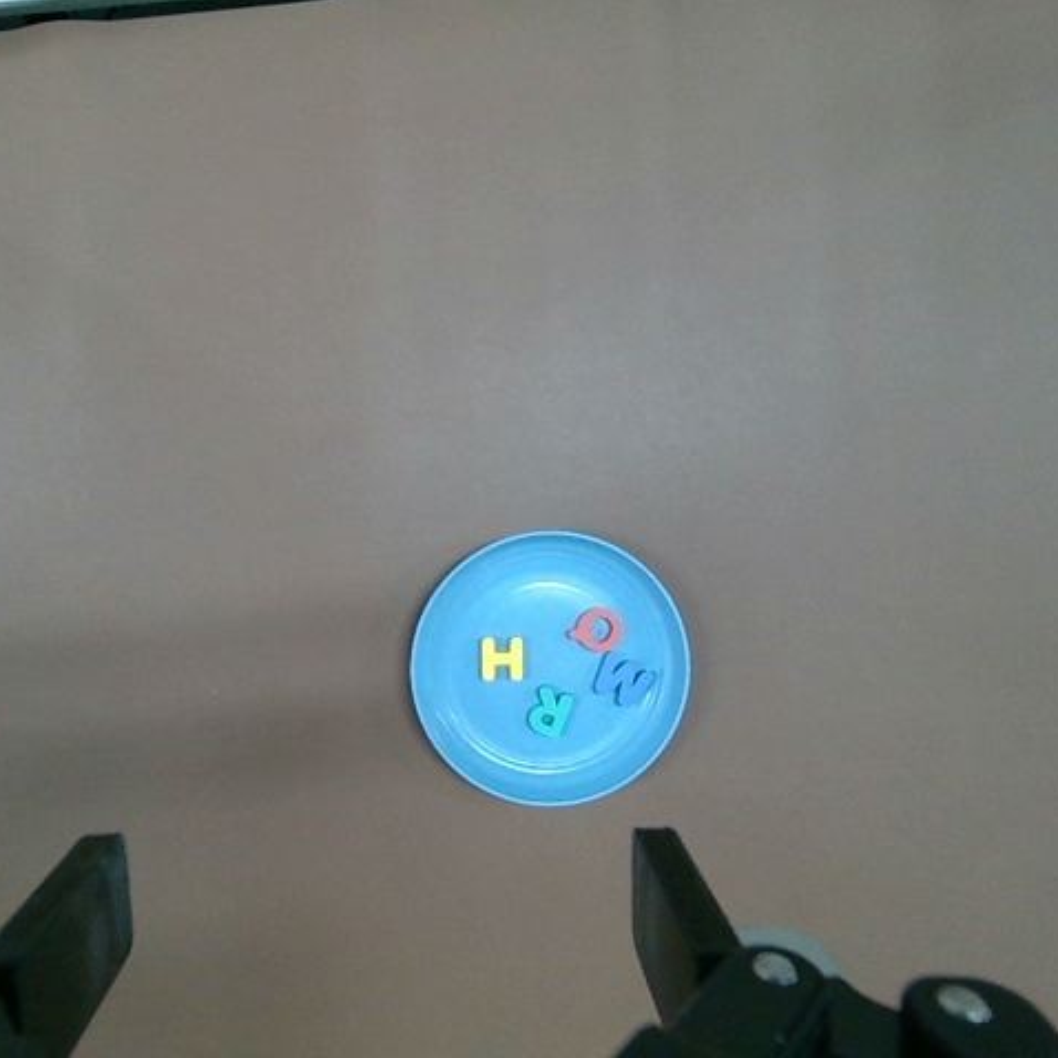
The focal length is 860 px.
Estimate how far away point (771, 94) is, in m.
0.607
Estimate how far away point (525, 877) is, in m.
0.637
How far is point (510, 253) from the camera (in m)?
0.616
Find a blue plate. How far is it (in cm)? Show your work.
Position in the image: (550, 665)
Endpoints: (412, 668), (689, 668)
Span in pixels = 689 − 412 = 277 px
Physical span ≈ 19.6 cm
Depth = focal length × physical span ÷ span in pixels = 860 × 19.6 ÷ 277 = 60.9 cm
